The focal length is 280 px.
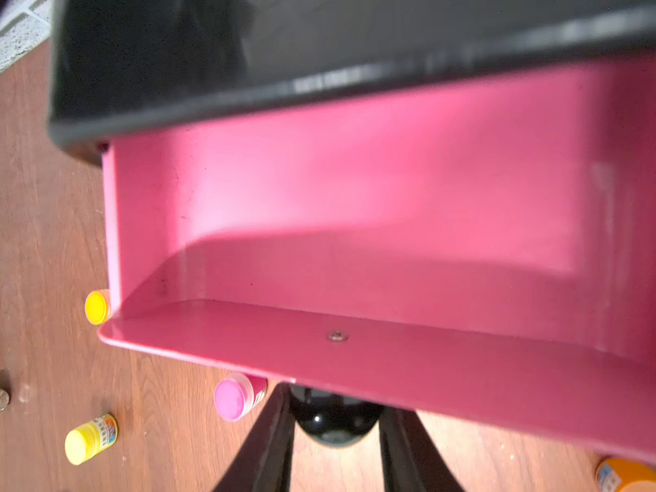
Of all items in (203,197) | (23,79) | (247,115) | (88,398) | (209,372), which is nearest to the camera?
(247,115)

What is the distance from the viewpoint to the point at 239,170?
0.107 metres

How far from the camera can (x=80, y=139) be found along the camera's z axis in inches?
3.09

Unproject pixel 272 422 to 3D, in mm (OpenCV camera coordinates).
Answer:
(-14, 41, 71)

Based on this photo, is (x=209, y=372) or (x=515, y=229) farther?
(x=209, y=372)

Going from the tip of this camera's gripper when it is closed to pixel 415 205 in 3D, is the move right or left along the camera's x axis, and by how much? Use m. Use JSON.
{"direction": "right", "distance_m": 0.023}

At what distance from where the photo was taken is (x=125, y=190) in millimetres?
100

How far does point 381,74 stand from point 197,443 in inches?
13.80

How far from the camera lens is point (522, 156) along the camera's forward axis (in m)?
0.076

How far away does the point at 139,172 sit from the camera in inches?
4.06

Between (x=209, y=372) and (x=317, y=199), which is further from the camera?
(x=209, y=372)

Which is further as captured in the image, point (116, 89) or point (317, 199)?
point (317, 199)

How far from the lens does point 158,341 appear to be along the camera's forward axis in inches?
3.56

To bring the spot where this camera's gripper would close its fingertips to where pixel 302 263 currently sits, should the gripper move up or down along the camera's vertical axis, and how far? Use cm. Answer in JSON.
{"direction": "up", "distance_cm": 4.4}

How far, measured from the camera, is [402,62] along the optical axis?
47mm

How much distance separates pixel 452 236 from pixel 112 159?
0.114m

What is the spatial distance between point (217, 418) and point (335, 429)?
256mm

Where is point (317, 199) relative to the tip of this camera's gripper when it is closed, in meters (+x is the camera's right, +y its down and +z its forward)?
(-0.008, -0.065, 0.002)

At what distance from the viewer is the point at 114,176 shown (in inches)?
3.80

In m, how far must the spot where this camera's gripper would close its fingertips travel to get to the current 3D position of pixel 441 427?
0.155

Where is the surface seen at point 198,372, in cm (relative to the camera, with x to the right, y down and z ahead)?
(-13.1, 11.9, 28.8)

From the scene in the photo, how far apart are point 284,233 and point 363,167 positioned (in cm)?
3.6

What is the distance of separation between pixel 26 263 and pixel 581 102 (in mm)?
583

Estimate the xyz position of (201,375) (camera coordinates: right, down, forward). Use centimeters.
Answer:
(-12.7, 12.1, 28.6)

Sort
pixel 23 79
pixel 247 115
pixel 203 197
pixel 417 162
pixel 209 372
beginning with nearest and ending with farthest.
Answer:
pixel 247 115, pixel 417 162, pixel 203 197, pixel 209 372, pixel 23 79

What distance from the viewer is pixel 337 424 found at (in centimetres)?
7.6

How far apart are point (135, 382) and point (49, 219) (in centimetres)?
24.1
